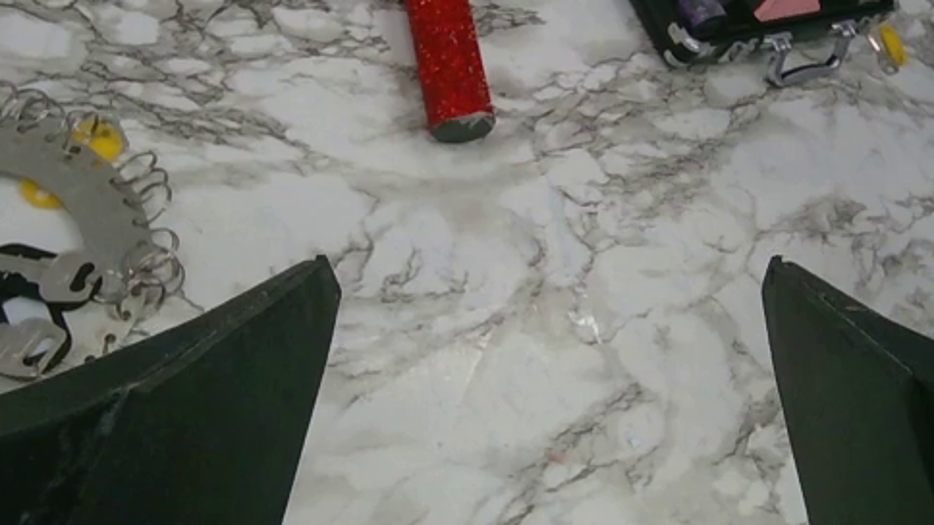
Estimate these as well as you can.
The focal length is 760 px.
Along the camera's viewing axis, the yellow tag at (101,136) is 0.364 m out.
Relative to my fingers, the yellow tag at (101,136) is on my left.
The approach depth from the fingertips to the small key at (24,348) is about 0.066 m.
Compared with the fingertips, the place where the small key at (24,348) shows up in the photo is lower.
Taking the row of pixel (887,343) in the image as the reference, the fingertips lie above it.
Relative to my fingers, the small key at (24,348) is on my left.
